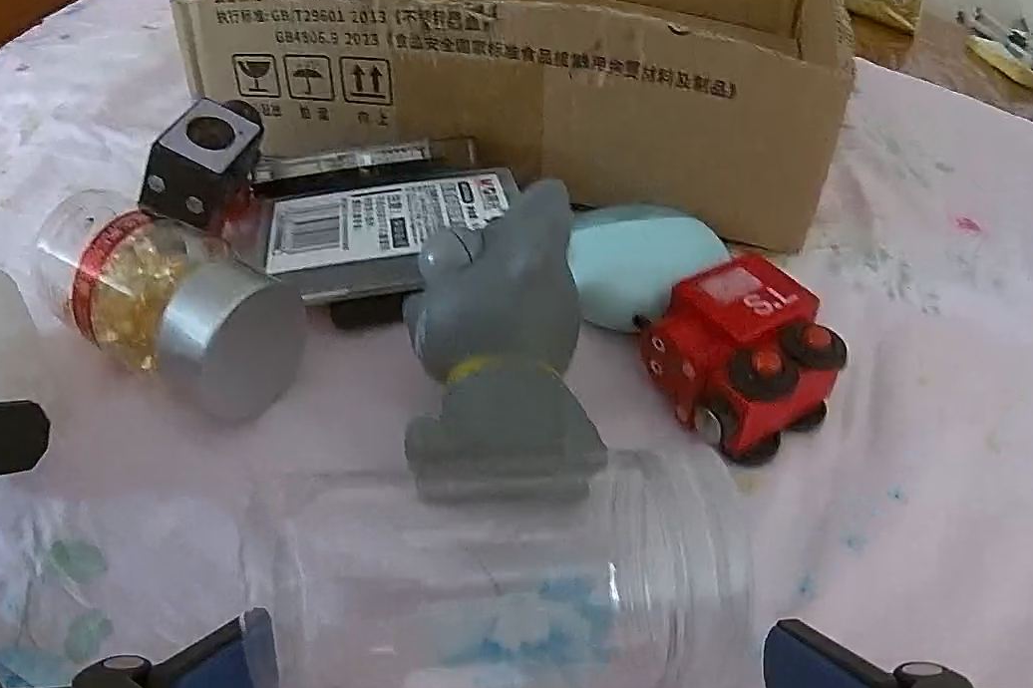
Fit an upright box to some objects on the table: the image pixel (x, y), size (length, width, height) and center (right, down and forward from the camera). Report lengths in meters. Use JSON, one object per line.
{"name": "gray cat figurine", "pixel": [495, 320], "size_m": [0.068, 0.041, 0.053], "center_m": [-0.006, 0.007, 0.175]}
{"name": "red toy truck", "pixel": [741, 356], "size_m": [0.048, 0.048, 0.028], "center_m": [0.061, 0.004, 0.199]}

